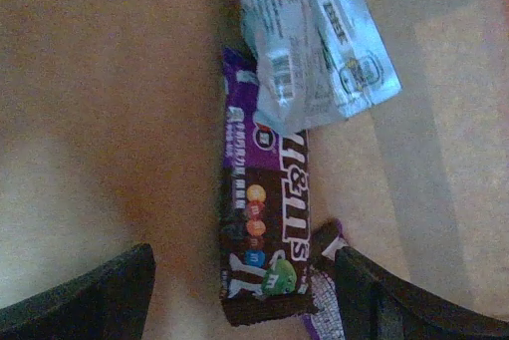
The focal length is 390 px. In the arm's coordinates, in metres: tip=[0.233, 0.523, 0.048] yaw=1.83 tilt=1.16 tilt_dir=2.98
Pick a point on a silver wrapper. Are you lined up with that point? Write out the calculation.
Silver wrapper: at (316, 44)
Going straight down, the gripper lands at: (202, 249)
Offset right in the image ≈ 0.045 m
Offset up in the image ≈ 0.101 m
Image right, in the arm's axes = (cos(yaw), sin(yaw)) = (cos(1.83), sin(1.83)) = (-0.256, 0.967)
Image up, in the arm's axes = (-sin(yaw), cos(yaw)) = (-0.967, -0.256)
Move = offset right × image right + offset up × image up = 0.045 × (-0.256, 0.967) + 0.101 × (-0.967, -0.256) = (-0.109, 0.018) m
Target = tip + move = (0.233, 0.523) + (-0.109, 0.018) = (0.124, 0.541) m
Length of the move = √((-0.109)² + 0.018²) = 0.110 m
Lined up (within 0.02 m)? 0.110 ≥ 0.02, so no
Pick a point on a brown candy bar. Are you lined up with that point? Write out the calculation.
Brown candy bar: at (263, 230)
Going straight down, the gripper lands at: (202, 249)
Offset right in the image ≈ 0.024 m
Offset up in the image ≈ 0.008 m
Image right, in the arm's axes = (cos(yaw), sin(yaw)) = (cos(1.83), sin(1.83)) = (-0.256, 0.967)
Image up, in the arm's axes = (-sin(yaw), cos(yaw)) = (-0.967, -0.256)
Move = offset right × image right + offset up × image up = 0.024 × (-0.256, 0.967) + 0.008 × (-0.967, -0.256) = (-0.014, 0.021) m
Target = tip + move = (0.233, 0.523) + (-0.014, 0.021) = (0.219, 0.544) m
Length of the move = √((-0.014)² + 0.021²) = 0.025 m
Lined up (within 0.02 m)? 0.025 ≥ 0.02, so no
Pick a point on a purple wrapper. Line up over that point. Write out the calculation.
Purple wrapper: at (331, 338)
Going straight down, the gripper lands at: (202, 249)
Offset right in the image ≈ 0.084 m
Offset up in the image ≈ -0.050 m
Image right, in the arm's axes = (cos(yaw), sin(yaw)) = (cos(1.83), sin(1.83)) = (-0.256, 0.967)
Image up, in the arm's axes = (-sin(yaw), cos(yaw)) = (-0.967, -0.256)
Move = offset right × image right + offset up × image up = 0.084 × (-0.256, 0.967) + (-0.050) × (-0.967, -0.256) = (0.027, 0.094) m
Target = tip + move = (0.233, 0.523) + (0.027, 0.094) = (0.260, 0.617) m
Length of the move = √(0.027² + 0.094²) = 0.098 m
Lined up to begin with (within 0.02 m)? 0.098 ≥ 0.02, so no
